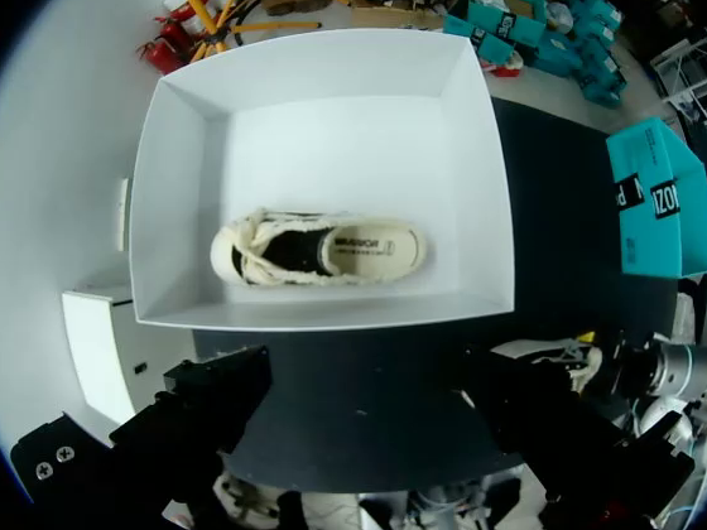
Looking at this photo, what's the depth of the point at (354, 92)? It's about 0.324 meters away.
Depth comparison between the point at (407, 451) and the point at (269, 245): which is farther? It's the point at (407, 451).
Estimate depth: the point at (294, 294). About 0.344 meters from the camera.
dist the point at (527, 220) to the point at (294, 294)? Roughly 0.352 meters.
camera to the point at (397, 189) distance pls Close to 0.336 meters.
